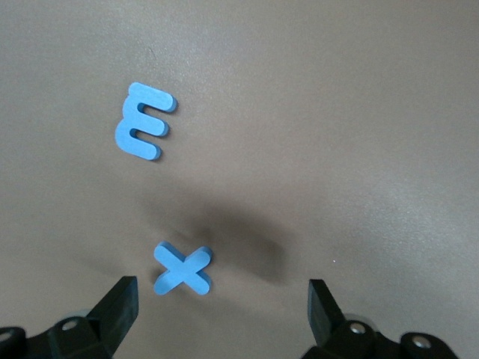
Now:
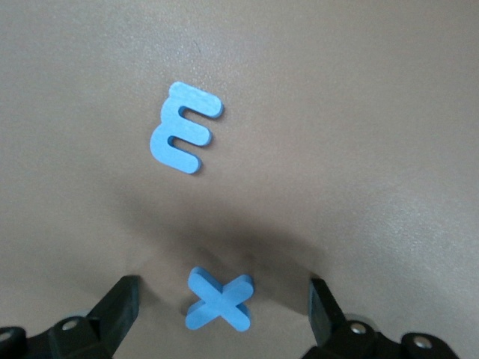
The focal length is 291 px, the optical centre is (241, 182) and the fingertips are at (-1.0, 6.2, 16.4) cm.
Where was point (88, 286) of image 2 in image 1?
[72, 262]
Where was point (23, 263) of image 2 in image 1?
[14, 245]
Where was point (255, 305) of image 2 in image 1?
[214, 272]
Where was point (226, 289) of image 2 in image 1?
[188, 259]
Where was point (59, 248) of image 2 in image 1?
[44, 231]
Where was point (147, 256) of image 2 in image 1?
[119, 233]
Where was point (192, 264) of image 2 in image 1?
[158, 238]
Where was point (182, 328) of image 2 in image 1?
[151, 294]
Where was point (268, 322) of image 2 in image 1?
[226, 287]
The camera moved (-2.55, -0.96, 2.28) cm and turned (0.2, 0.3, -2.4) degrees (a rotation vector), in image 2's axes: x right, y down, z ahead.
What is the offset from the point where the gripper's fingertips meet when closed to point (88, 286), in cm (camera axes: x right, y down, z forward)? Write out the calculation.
Match in image 1: (72, 262)
Lens distortion: small
With the camera's turn undone = (72, 262) rotated by (-0.2, -0.3, 2.4) degrees = (67, 256)
Parallax in y = 256 - 286 = -30 px
Pixels from centre = 256 - 182 = 74 px
Depth = (focal length * move down - pixels from centre * move ahead) / parallax = (291 * (-0.96) - 74 * 2.28) / (-30) = (-279.36 - 168.72) / (-30) = -448.08 / (-30) = 14.9 cm
Right of the camera = (x - centre x) * depth / focal length = (88 - 241) * 14.9 / 291 = -7.8 cm
Down from the camera = (y - centre y) * depth / focal length = (286 - 182) * 14.9 / 291 = 5.3 cm
From the fingertips = (right, down, depth) - fingertips = (-7.8, 5.3, 14.9) - (-1.0, 6.2, 16.4) = (-6.8, -0.9, -1.5) cm
Between the fingers? no
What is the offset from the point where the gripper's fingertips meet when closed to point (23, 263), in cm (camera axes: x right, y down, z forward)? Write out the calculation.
Match in image 1: (14, 245)
Lens distortion: small
With the camera's turn undone = (14, 245) rotated by (-0.2, -0.3, 2.4) degrees = (9, 237)
Parallax in y = 237 - 263 = -26 px
Pixels from centre = 237 - 182 = 55 px
Depth = (focal length * move down - pixels from centre * move ahead) / parallax = (291 * (-0.96) - 55 * 2.28) / (-26) = (-279.36 - 125.4) / (-26) = -404.76 / (-26) = 15.6 cm
Right of the camera ~ -11.9 cm
Down from the camera ~ 4.4 cm
From the fingertips = (right, down, depth) - fingertips = (-11.9, 4.4, 15.6) - (-1.0, 6.2, 16.4) = (-10.9, -1.8, -0.8) cm
Between the fingers? no
